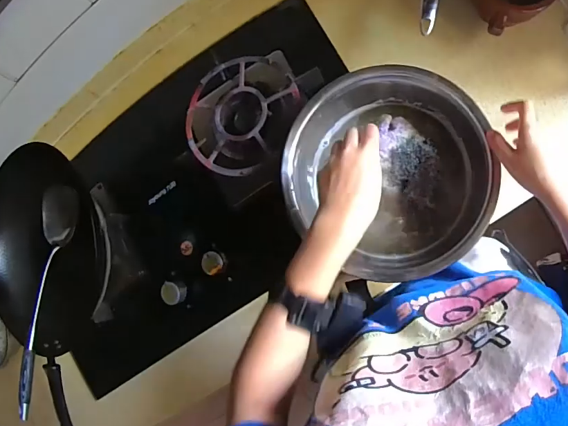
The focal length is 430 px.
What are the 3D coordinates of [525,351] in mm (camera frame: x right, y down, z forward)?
(156, 96, 241)

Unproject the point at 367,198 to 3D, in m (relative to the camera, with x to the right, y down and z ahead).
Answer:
(0.088, -0.015, 0.437)

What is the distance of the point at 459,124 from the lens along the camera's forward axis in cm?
54.9

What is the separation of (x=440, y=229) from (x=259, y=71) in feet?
1.275

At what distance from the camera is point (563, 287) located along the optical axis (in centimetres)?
38.3

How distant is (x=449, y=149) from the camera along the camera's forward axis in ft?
1.815

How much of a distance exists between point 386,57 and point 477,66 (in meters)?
0.150

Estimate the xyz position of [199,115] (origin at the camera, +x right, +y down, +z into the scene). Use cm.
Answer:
(-14.9, -15.9, 69.9)

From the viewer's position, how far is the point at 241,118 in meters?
0.630

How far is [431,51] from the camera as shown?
627mm

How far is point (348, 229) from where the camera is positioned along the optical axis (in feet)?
1.376

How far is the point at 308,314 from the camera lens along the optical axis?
0.398 metres

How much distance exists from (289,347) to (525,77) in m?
0.555

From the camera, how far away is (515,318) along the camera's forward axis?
29.1cm

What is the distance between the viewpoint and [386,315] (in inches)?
16.36
